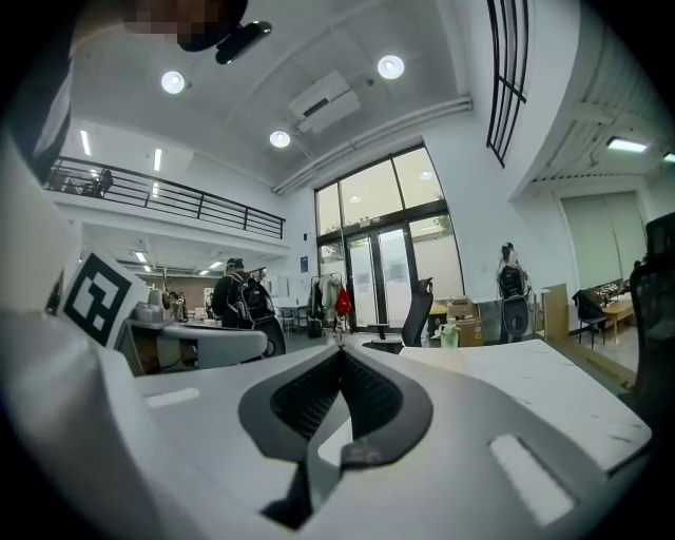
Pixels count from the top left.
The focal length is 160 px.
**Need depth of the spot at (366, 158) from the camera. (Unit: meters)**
3.62 m

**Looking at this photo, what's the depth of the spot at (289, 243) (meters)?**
4.73 m

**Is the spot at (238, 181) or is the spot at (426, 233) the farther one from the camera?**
The spot at (238, 181)

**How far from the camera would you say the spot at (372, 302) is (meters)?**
3.54 m

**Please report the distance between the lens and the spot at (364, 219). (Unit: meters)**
3.79 m

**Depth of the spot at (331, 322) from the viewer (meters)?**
3.87 m

